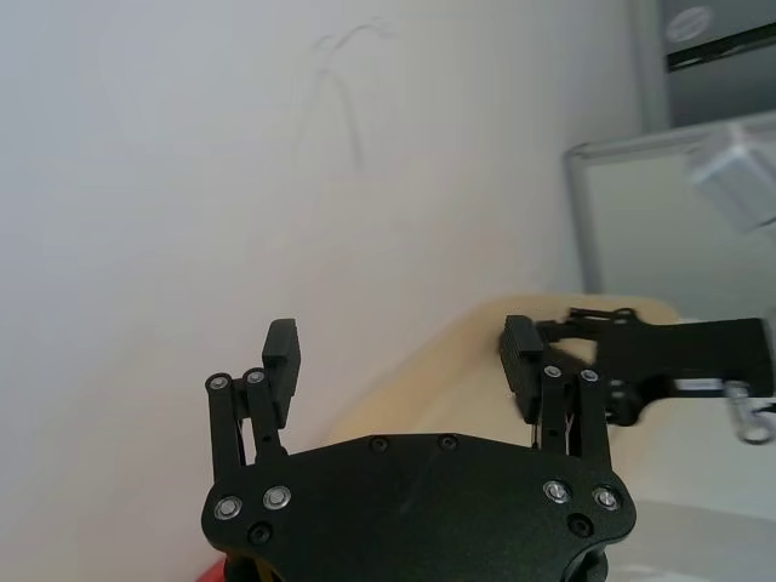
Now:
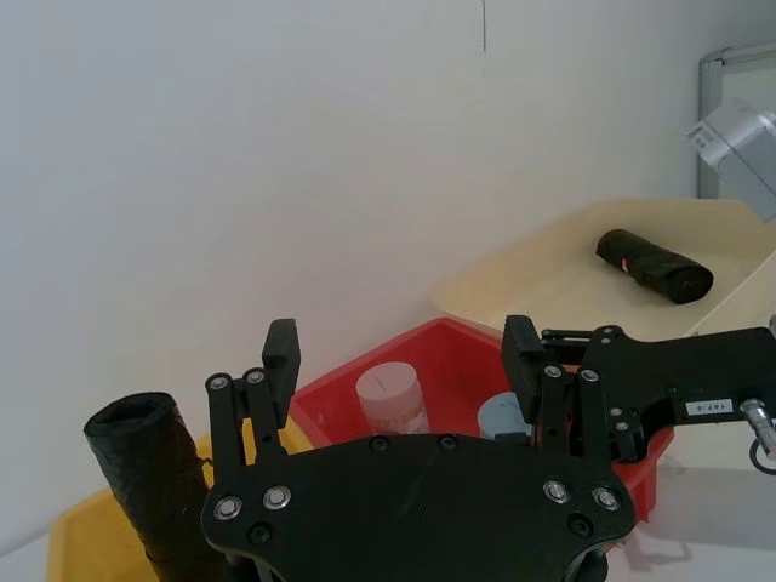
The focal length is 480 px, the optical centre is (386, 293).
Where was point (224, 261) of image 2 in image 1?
[69, 447]
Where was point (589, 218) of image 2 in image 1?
[486, 317]
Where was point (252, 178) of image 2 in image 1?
[99, 345]
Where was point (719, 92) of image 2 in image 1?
[585, 183]
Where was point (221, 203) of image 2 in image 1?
[58, 380]
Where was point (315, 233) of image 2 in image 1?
[186, 390]
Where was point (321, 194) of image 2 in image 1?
[189, 347]
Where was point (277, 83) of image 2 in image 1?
[121, 235]
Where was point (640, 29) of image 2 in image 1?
[508, 135]
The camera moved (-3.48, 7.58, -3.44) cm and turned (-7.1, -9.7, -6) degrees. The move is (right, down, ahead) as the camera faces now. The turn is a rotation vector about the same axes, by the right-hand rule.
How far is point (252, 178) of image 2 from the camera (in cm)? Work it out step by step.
Match in image 1: (99, 345)
Lens distortion: small
Without the rotation = (99, 345) rotated by (7.1, 9.7, 6) degrees = (200, 260)
Parallax in y = 260 - 178 = 82 px
Pixels from centre = 260 - 293 = -33 px
Depth = (focal length * move down - pixels from centre * move ahead) / parallax = (480 * 7.58 - (-33) * (-3.44)) / 82 = (3638.4 - 113.52) / 82 = 3524.88 / 82 = 43.0 cm
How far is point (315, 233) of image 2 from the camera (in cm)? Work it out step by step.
Match in image 1: (186, 390)
Lens distortion: small
Without the rotation = (186, 390) rotated by (7.1, 9.7, 6) degrees = (273, 310)
Parallax in y = 310 - 233 = 77 px
Pixels from centre = 310 - 293 = 17 px
Depth = (focal length * move down - pixels from centre * move ahead) / parallax = (480 * 7.58 - 17 * (-3.44)) / 77 = (3638.4 - (-58.48)) / 77 = 3696.88 / 77 = 48.0 cm
